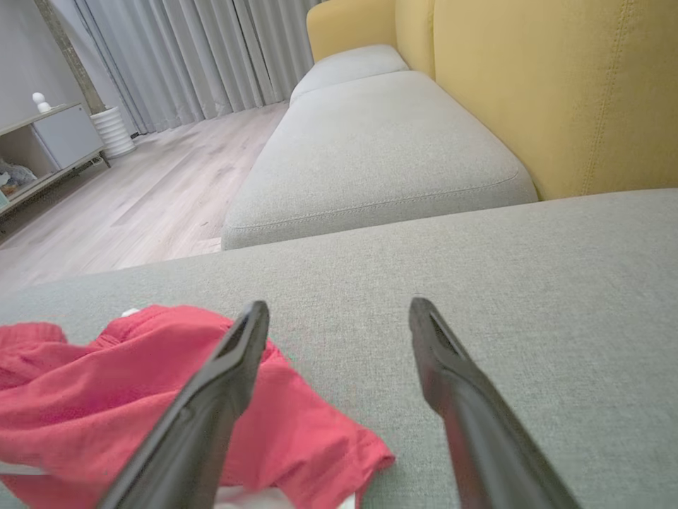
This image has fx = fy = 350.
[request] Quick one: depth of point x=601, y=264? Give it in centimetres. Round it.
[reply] Depth: 30cm.
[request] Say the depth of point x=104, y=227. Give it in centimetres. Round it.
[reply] Its depth is about 174cm.
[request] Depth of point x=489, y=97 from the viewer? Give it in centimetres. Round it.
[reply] Roughly 81cm from the viewpoint.
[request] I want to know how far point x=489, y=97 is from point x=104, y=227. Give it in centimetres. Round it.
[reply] approx 179cm
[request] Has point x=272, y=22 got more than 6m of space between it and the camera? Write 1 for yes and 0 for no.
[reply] 0
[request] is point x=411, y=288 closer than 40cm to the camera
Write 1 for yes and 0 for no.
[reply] 1
